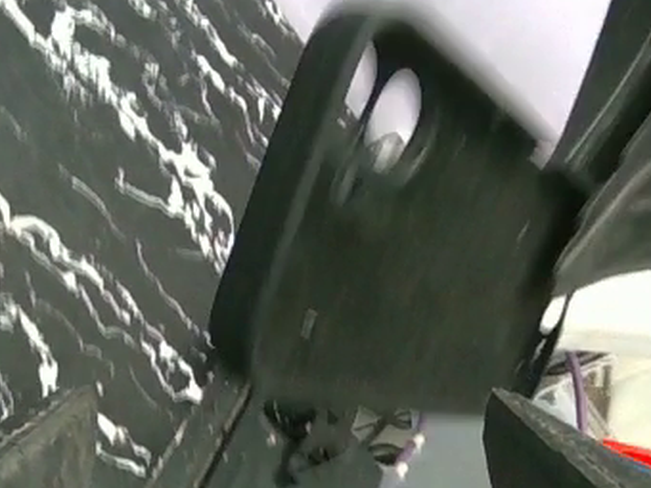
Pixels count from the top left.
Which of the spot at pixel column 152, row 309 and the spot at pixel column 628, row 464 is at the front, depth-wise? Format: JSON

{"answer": "spot at pixel column 628, row 464"}

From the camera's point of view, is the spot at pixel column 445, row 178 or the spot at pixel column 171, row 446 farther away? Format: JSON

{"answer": "spot at pixel column 171, row 446"}

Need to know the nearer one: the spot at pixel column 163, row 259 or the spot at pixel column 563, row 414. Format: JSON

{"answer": "spot at pixel column 163, row 259"}

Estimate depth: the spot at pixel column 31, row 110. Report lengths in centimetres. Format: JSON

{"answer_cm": 42.0}

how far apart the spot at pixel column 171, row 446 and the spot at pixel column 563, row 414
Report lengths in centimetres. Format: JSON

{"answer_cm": 57.8}

